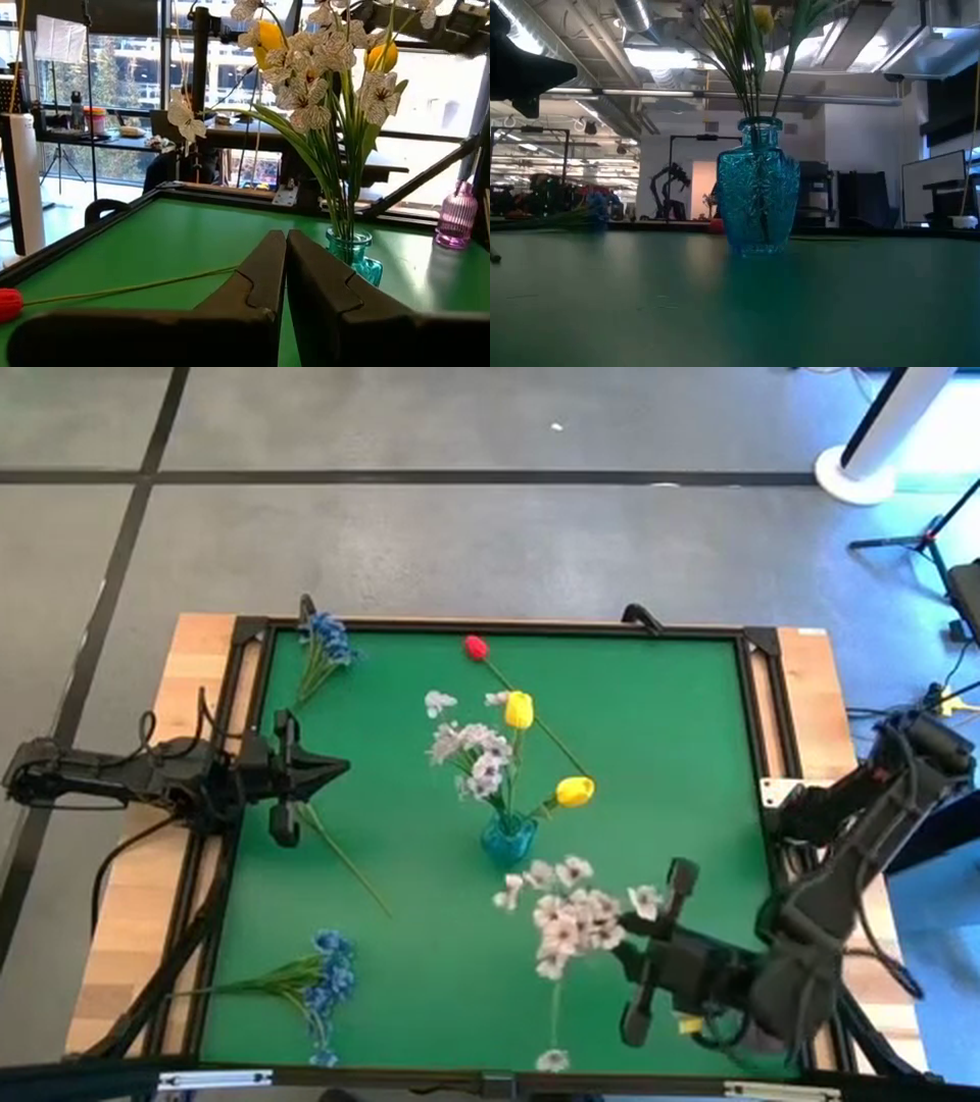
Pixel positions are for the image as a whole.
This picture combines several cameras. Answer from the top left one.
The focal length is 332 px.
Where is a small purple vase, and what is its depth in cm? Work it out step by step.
Location: (456, 213)
Edges: (449, 248), (465, 182)
Size in pixels = sqrt((465 - 449)^2 + (248 - 182)^2) = 68 px
Physical size ≈ 13.9 cm
Depth = focal length * physical size / size in pixels = 332 * 13.9 / 68 = 67.9 cm
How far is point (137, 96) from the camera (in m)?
3.441
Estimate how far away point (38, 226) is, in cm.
203.9
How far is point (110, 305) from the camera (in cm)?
39.0
